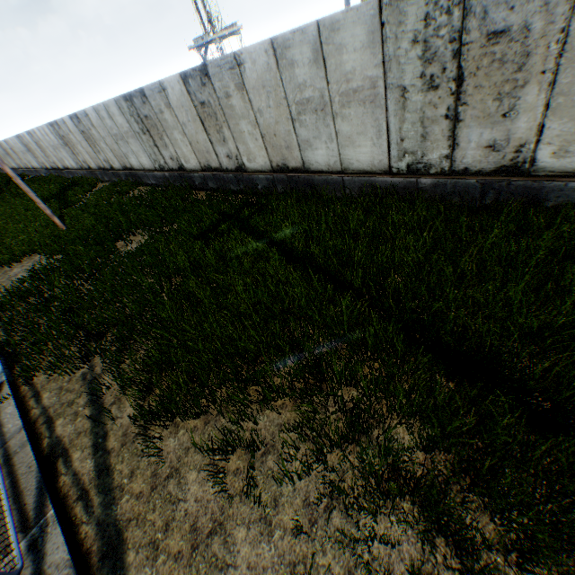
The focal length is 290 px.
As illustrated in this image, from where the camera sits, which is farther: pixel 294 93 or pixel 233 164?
pixel 233 164

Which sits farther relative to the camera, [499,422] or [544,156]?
[544,156]

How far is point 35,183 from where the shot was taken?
83.6 ft

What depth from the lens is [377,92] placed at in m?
5.52

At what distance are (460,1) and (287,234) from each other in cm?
470

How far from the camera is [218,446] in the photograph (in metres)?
3.72

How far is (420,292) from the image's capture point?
15.4 feet

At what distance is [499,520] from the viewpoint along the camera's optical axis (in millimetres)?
2750

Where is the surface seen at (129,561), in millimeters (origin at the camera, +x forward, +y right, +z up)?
(3383, -1855, -3230)

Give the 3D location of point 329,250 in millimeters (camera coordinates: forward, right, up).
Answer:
(5512, 801, 715)

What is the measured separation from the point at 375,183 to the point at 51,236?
1342 cm

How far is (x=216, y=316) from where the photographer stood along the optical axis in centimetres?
541

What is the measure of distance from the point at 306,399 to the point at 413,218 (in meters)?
4.35

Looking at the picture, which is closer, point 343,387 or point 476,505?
point 476,505

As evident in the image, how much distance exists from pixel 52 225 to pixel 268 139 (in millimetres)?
11389

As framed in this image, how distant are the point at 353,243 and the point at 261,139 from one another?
4572 millimetres

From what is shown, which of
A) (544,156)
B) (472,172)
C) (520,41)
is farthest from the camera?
(472,172)

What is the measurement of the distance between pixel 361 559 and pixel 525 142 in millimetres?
6257

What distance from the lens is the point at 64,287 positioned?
828 centimetres

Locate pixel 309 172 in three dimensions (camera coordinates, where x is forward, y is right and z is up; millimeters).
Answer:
(7875, 603, 3138)

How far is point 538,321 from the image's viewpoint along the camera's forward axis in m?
3.68

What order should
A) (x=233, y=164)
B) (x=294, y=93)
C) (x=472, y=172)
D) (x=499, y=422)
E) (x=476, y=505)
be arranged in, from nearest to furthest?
(x=476, y=505) → (x=499, y=422) → (x=472, y=172) → (x=294, y=93) → (x=233, y=164)

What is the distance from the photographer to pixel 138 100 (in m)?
10.4
